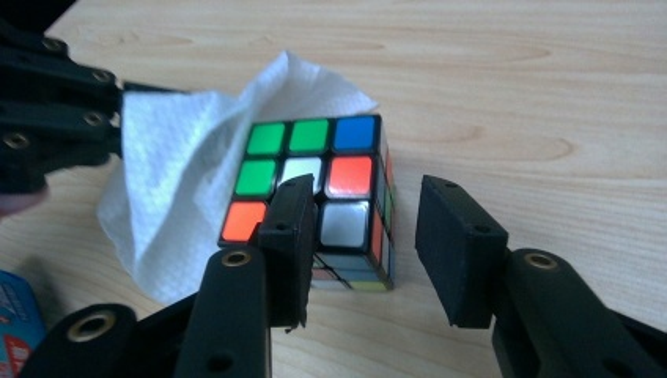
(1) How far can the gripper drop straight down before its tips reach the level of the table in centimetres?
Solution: 5.7 cm
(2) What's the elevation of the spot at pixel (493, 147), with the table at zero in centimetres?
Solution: 0.0 cm
